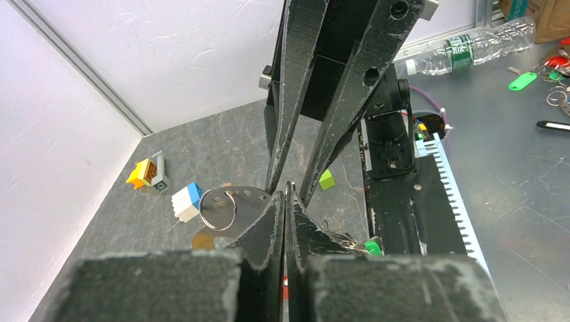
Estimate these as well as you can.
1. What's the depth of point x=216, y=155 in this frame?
0.722 m.
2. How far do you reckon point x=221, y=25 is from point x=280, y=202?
0.713 m.
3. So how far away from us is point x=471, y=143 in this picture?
0.464 m.
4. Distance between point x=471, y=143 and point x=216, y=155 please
0.541 m.
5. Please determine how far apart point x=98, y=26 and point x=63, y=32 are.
0.108 m.
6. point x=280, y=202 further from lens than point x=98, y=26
No.
